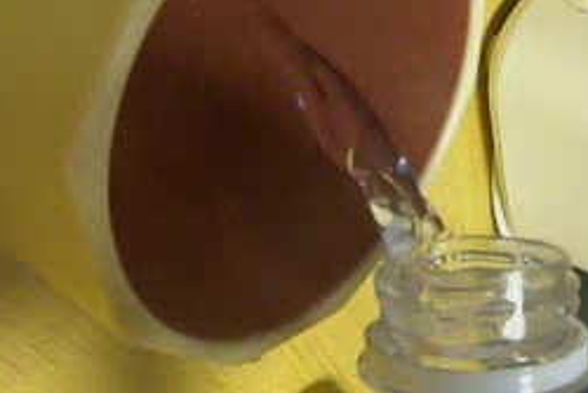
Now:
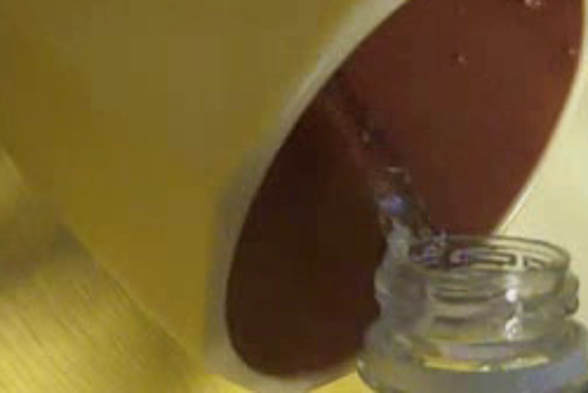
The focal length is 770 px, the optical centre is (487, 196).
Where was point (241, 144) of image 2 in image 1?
[84, 110]
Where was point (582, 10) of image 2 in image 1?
out of view
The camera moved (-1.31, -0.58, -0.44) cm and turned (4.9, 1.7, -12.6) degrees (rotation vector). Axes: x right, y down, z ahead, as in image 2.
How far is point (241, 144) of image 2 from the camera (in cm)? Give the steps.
In image 1: (84, 110)
Lens distortion: too large to triangulate
Estimated depth ≈ 6.4 cm
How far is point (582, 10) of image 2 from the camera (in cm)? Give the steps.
In image 1: out of view, so can't triangulate
Estimated depth ≈ 11.2 cm
